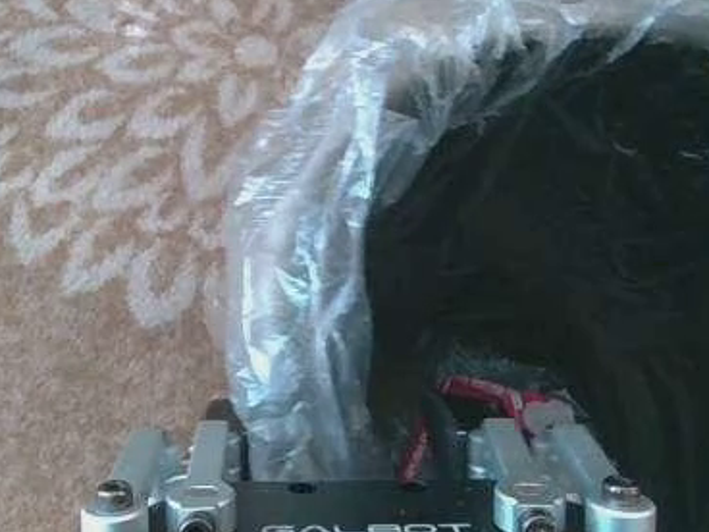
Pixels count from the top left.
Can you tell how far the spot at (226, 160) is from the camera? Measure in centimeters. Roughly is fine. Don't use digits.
Fifty centimetres

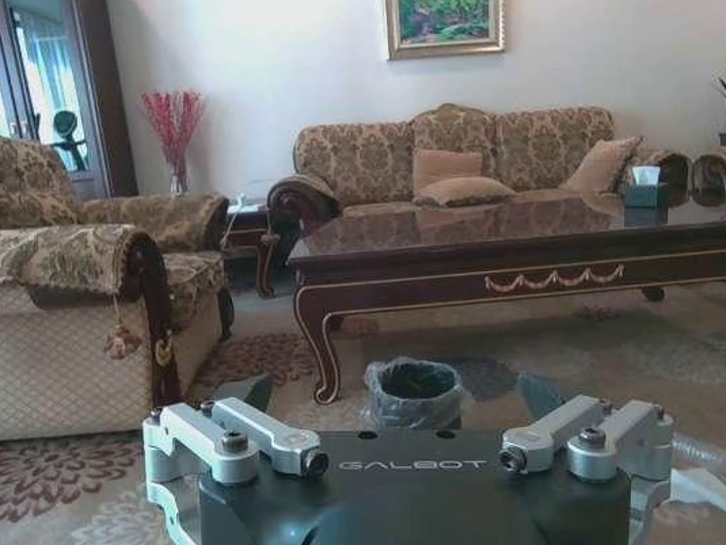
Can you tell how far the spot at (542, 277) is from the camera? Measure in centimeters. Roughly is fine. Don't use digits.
One hundred seventy-two centimetres

